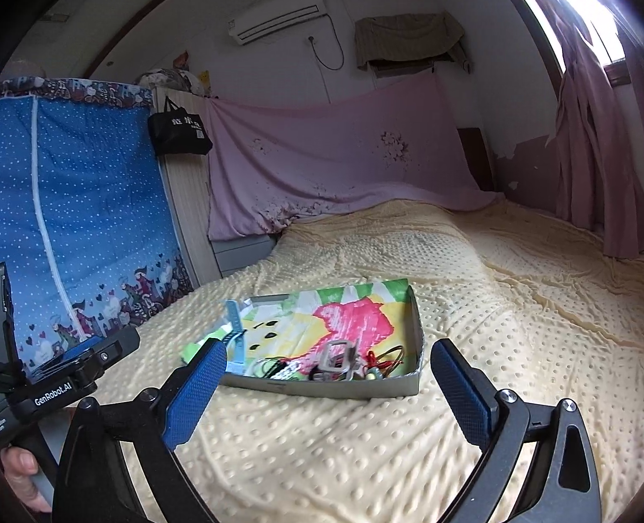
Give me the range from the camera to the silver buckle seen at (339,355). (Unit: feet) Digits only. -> 1.0
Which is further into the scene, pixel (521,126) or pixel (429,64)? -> pixel (429,64)
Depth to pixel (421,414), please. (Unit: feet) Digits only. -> 0.7
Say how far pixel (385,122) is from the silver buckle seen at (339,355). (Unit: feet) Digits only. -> 5.3
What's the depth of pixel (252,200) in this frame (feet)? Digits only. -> 4.9
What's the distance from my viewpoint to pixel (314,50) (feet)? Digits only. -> 4.7
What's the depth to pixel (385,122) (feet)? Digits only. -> 4.8
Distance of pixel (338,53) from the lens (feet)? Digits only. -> 4.6
